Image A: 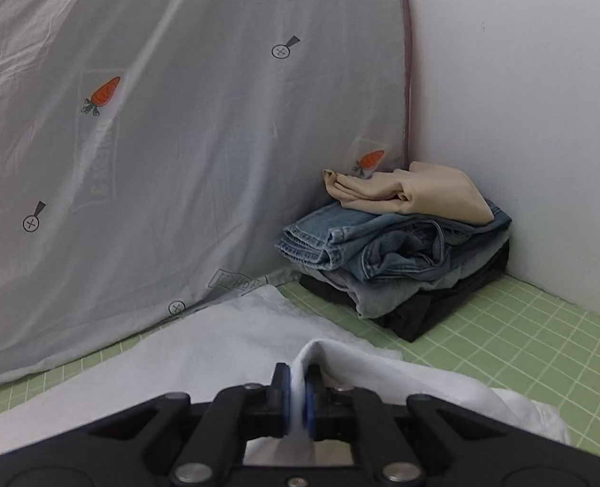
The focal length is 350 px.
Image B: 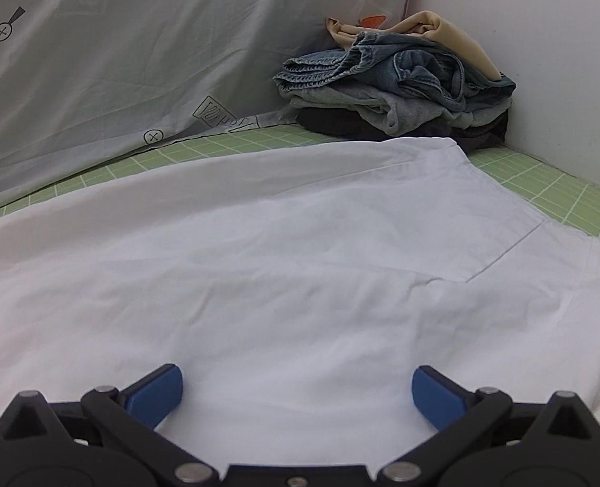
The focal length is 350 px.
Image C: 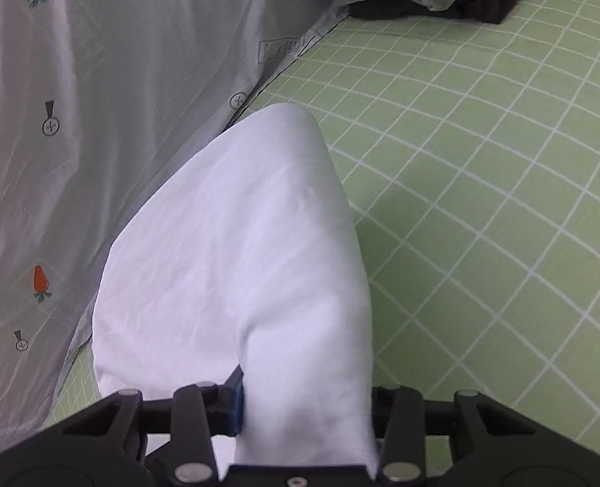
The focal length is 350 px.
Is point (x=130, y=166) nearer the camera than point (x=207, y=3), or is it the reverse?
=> point (x=207, y=3)
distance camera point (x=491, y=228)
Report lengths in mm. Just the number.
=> 219
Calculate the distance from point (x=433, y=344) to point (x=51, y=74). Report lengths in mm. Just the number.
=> 536
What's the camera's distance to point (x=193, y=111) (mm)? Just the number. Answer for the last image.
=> 491
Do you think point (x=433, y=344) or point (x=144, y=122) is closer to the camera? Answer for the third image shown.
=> point (x=433, y=344)
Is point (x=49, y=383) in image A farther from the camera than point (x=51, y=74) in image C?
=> Yep.
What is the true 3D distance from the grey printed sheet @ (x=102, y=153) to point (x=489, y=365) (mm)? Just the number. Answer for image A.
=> 606
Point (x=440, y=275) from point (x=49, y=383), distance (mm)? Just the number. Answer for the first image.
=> 611
